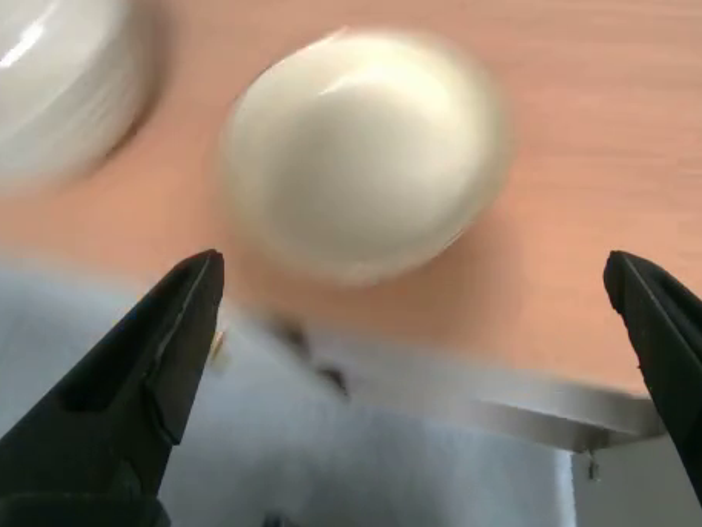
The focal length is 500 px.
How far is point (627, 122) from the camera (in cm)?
26.1
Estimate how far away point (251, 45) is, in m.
0.310
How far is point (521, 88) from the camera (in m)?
0.276
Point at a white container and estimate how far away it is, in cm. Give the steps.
Position in the image: (367, 140)
Edges: (232, 216), (497, 94)
Apparent size = sqrt((497 - 232)^2 + (216 - 94)^2) = 292 px
True size ≈ 14.9 cm
Distance = focal length * true size / apparent size = 500 * 14.9 / 292 = 25.5 cm
